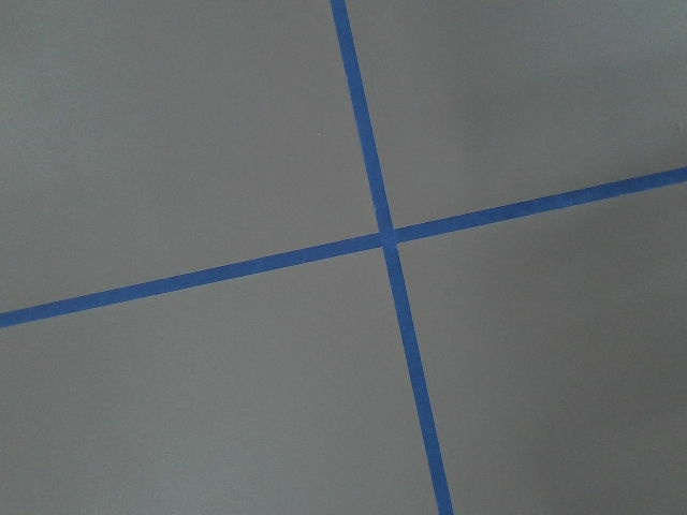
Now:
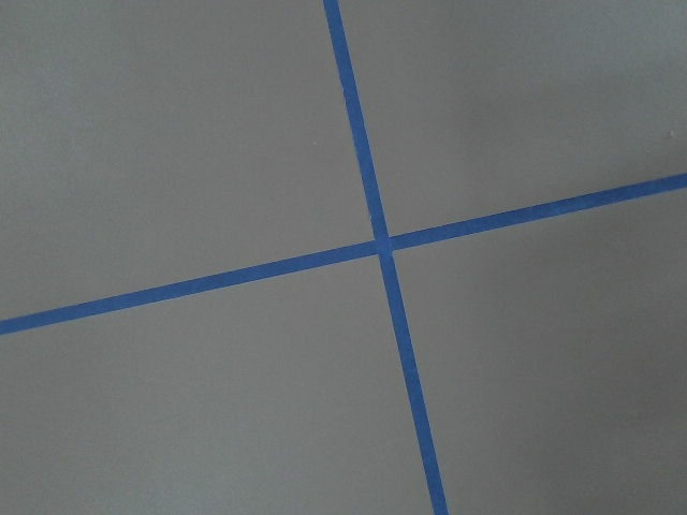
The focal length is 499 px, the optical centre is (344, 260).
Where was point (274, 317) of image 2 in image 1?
[277, 309]
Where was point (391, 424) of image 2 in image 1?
[395, 418]
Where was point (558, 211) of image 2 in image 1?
[566, 204]
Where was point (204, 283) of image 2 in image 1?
[207, 276]
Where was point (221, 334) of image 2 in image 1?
[224, 327]
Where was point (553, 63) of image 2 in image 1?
[561, 53]
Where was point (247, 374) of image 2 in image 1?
[250, 368]
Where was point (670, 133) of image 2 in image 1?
[679, 124]
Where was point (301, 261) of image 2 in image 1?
[304, 253]
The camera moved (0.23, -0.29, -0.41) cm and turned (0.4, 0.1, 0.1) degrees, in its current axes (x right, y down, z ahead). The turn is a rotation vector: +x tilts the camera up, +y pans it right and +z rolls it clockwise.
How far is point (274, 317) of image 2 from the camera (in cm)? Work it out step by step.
Match in image 1: (277, 309)
Lens distortion: small
With the camera's turn undone = (277, 309) rotated by (-0.4, -0.1, -0.1) degrees = (276, 313)
Shift in y = 313 - 317 = -4 px, too small to triangulate
Estimated depth ≈ 34.7 cm
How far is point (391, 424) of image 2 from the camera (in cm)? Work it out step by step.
Match in image 1: (395, 418)
Lens distortion: small
With the camera's turn undone = (395, 418) rotated by (-0.4, -0.1, -0.1) degrees = (395, 422)
Shift in x = 395 - 391 = 4 px, too small to triangulate
Estimated depth ≈ 34.6 cm
